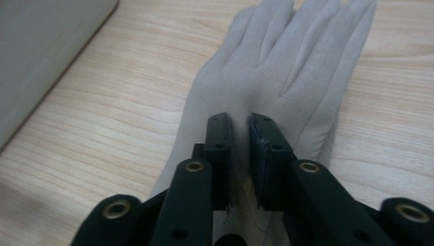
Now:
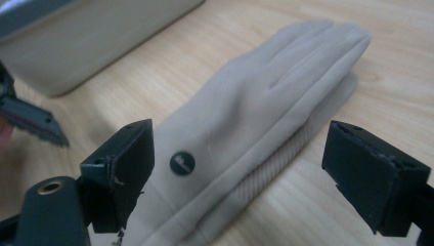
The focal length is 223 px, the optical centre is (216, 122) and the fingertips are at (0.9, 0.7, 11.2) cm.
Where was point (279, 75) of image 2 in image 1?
[287, 75]
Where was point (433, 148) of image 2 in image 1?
out of view
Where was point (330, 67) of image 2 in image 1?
[343, 50]
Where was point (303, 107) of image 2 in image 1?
[328, 108]
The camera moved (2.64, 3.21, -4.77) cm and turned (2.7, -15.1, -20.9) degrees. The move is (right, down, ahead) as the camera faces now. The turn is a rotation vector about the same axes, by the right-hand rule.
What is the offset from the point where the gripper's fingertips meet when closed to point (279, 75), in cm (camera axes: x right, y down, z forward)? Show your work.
Match in image 1: (287, 75)
Lens distortion: small
Corrected for the turn = (287, 75) rotated by (-2.7, 15.1, 20.9) degrees = (370, 124)
Parallax in x = 370 - 279 = 91 px
Pixels from centre = 370 - 216 = 154 px
Depth = (focal length × move right - pixels from centre × move ahead) / parallax = (223 × 2.64 - 154 × (-4.77)) / 91 = (588.72 - (-734.58)) / 91 = 1323.3 / 91 = 14.5 cm
Right of the camera = (x - centre x) × depth / focal length = (279 - 216) × 14.5 / 223 = 4.1 cm
Down from the camera = (y - centre y) × depth / focal length = (75 - 122) × 14.5 / 223 = -3.1 cm
Offset = (right, down, depth) - fingertips = (4.1, -3.1, 14.5) - (0.9, 0.7, 11.2) = (3.2, -3.8, 3.3) cm
Is that point where the fingertips would close? no
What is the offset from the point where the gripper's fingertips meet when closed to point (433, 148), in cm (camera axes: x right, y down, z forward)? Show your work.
Match in image 1: out of view, so can't triangulate
Estimated depth ≈ 14.3 cm
Right of the camera = (x - centre x) × depth / focal length = (433 - 216) × 14.3 / 223 = 13.9 cm
Down from the camera = (y - centre y) × depth / focal length = (148 - 122) × 14.3 / 223 = 1.7 cm
Offset = (right, down, depth) - fingertips = (13.9, 1.7, 14.3) - (0.9, 0.7, 11.2) = (13.0, 1.0, 3.1) cm
Is that point where the fingertips would close? no
